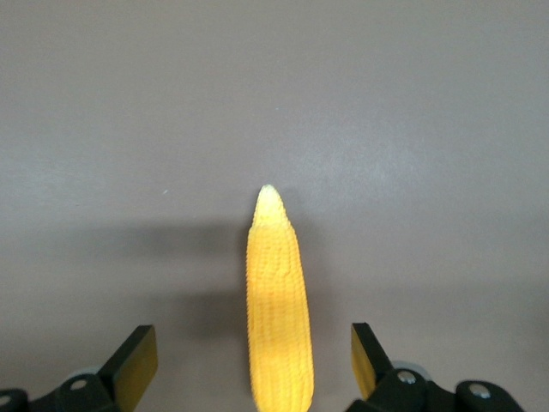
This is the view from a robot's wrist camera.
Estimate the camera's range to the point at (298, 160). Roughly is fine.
about 28 centimetres

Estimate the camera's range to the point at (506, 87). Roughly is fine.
about 27 centimetres

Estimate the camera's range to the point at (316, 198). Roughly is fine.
about 28 centimetres

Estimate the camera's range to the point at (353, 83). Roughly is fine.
about 28 centimetres

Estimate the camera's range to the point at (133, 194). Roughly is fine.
about 28 centimetres

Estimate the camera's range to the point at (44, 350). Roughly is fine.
about 29 centimetres

